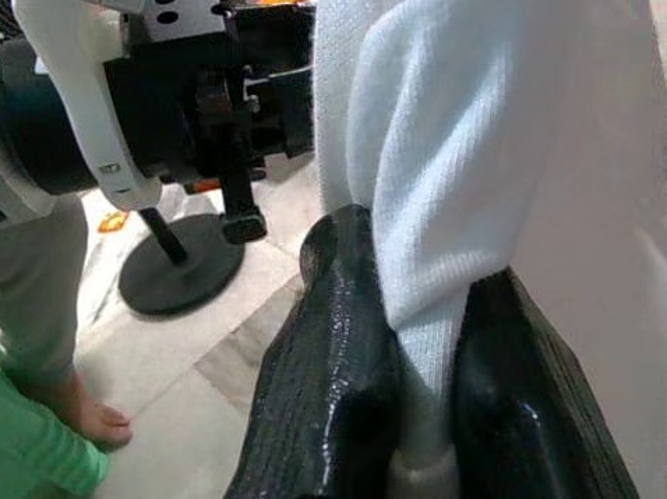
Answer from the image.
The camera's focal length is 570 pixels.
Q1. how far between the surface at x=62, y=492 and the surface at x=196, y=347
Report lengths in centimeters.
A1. 30.8 cm

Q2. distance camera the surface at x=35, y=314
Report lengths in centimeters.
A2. 82.2 cm

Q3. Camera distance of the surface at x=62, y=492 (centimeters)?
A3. 96.6 cm

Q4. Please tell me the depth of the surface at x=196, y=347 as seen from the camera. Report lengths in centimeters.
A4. 111.1 cm

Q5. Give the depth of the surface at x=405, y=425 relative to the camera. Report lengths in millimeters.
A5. 62 mm

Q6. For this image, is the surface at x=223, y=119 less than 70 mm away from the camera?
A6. no

